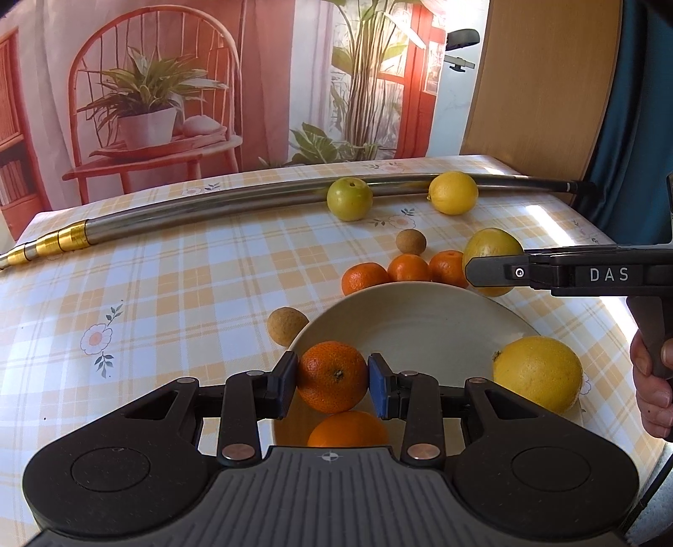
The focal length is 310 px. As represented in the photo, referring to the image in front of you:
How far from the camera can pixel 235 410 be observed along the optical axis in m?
0.08

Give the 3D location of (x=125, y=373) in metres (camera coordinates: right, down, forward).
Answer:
(-0.142, 0.062, 0.179)

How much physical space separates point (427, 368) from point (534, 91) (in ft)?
2.22

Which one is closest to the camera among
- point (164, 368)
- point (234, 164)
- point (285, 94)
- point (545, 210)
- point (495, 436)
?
point (495, 436)

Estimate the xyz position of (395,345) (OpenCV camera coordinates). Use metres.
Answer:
(0.044, 0.041, 0.211)

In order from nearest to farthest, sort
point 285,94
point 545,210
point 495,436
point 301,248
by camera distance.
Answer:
1. point 495,436
2. point 301,248
3. point 545,210
4. point 285,94

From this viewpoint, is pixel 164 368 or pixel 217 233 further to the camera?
pixel 217 233

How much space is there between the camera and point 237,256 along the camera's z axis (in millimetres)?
278

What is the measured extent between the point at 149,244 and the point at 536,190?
1.968ft

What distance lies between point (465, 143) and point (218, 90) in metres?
0.58

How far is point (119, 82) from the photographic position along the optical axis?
17.81 inches

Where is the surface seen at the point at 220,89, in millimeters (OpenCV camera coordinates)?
(-238, -424, 559)

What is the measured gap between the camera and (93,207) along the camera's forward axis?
347 millimetres

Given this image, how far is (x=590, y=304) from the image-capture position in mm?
262

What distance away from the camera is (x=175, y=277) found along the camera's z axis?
253mm

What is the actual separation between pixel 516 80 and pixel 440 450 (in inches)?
29.70

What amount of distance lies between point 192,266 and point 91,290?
4.10 inches

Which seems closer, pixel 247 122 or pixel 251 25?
pixel 251 25

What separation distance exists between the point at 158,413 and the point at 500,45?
2.614ft

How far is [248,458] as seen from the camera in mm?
58

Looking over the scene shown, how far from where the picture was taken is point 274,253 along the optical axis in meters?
0.28

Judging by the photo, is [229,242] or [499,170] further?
[499,170]

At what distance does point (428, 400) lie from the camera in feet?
0.28
